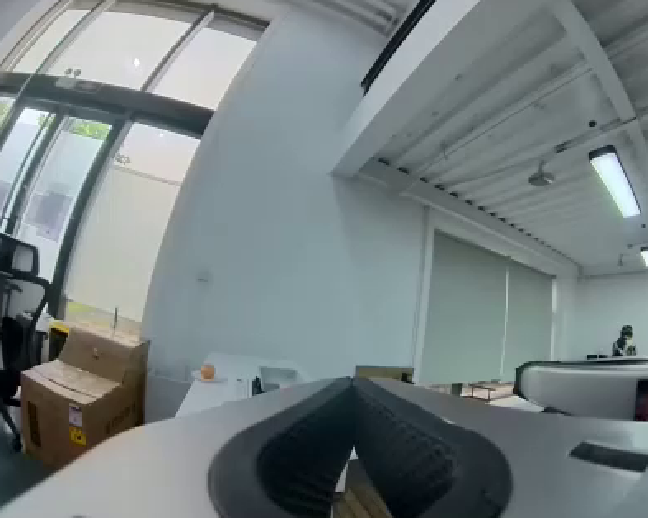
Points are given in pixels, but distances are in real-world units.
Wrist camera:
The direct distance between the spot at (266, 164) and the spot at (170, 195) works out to 0.92 m.
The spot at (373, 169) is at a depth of 2.26 m.
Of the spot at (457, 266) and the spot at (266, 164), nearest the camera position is the spot at (266, 164).
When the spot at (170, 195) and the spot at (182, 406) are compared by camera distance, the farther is the spot at (170, 195).
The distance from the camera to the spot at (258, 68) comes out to 2.15 m.
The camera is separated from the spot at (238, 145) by 2.01 m.
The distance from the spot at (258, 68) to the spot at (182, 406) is 2.81 m.
